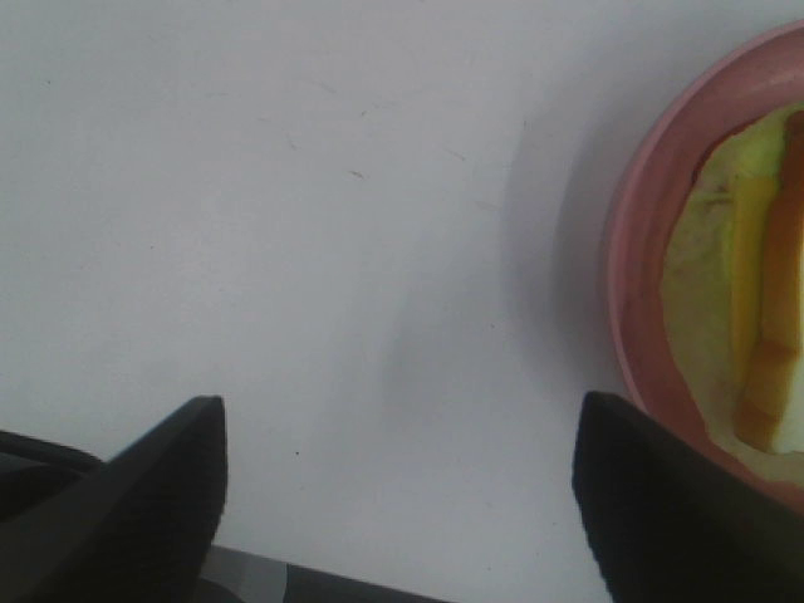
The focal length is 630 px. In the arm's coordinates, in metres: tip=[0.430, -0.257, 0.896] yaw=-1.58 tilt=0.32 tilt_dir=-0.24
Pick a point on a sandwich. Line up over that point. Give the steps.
Sandwich: pixel (735, 313)
Going straight down, the gripper lands at: (367, 333)
Error right in the image ≈ 0.136 m
Error up in the image ≈ 0.013 m
Image right, in the arm's axes = (cos(yaw), sin(yaw)) = (cos(-1.58), sin(-1.58)) = (-0.009, -1.000)
Image up, in the arm's axes = (-sin(yaw), cos(yaw)) = (1.000, -0.009)
Move = error right × image right + error up × image up = 0.136 × (-0.009, -1.000) + 0.013 × (1.000, -0.009) = (0.012, -0.136) m
Goal = tip + move = (0.430, -0.257) + (0.012, -0.136) = (0.442, -0.393) m
Distance to move = √(0.012² + (-0.136)²) = 0.137 m
Lined up before moving (within 0.02 m)? 0.137 ≥ 0.02, so no
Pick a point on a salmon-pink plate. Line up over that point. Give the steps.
Salmon-pink plate: pixel (641, 250)
Going straight down, the gripper lands at: (367, 333)
Error right in the image ≈ 0.113 m
Error up in the image ≈ 0.036 m
Image right, in the arm's axes = (cos(yaw), sin(yaw)) = (cos(-1.58), sin(-1.58)) = (-0.009, -1.000)
Image up, in the arm's axes = (-sin(yaw), cos(yaw)) = (1.000, -0.009)
Move = error right × image right + error up × image up = 0.113 × (-0.009, -1.000) + 0.036 × (1.000, -0.009) = (0.035, -0.113) m
Goal = tip + move = (0.430, -0.257) + (0.035, -0.113) = (0.465, -0.370) m
Distance to move = √(0.035² + (-0.113)²) = 0.118 m
Lined up before moving (within 0.02 m)? 0.118 ≥ 0.02, so no
